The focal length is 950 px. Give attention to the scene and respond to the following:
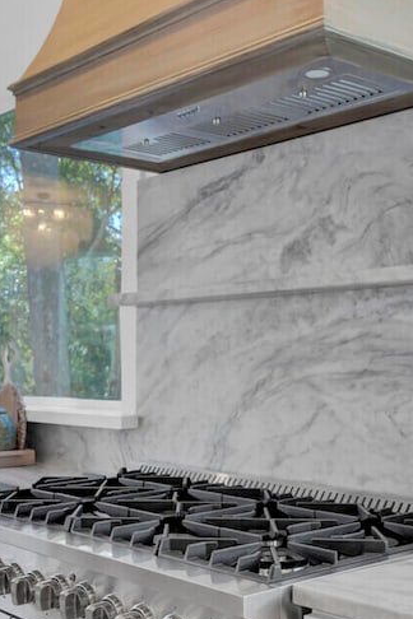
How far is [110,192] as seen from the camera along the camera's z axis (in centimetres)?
310

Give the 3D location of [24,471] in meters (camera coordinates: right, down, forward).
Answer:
(-0.57, 0.51, 2.94)

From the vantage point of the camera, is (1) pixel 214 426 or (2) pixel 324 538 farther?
(1) pixel 214 426

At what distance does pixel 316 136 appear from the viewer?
7.28 ft

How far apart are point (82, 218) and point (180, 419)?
0.95 metres

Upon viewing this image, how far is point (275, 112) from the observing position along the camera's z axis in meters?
2.10

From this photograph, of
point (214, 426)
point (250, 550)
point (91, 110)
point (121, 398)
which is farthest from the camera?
point (121, 398)

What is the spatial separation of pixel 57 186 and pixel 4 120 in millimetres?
499

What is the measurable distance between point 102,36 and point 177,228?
0.68 metres

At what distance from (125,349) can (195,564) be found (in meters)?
1.36

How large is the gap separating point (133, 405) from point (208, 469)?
0.42 metres

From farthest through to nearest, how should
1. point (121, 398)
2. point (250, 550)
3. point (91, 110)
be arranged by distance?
point (121, 398), point (91, 110), point (250, 550)

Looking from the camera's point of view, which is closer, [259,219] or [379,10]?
[379,10]

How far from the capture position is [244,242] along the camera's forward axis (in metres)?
2.40

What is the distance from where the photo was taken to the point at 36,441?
3.23 metres

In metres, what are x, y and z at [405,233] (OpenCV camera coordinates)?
(0.42, -0.16, 2.02)

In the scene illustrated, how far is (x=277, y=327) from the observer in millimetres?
2299

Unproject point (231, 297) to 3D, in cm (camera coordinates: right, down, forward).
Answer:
(6, -3, 238)

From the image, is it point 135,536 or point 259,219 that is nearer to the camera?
point 135,536

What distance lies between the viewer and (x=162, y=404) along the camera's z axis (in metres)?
2.65

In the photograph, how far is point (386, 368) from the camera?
6.66 feet

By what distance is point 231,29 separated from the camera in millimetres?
1727

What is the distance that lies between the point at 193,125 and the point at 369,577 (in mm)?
1149
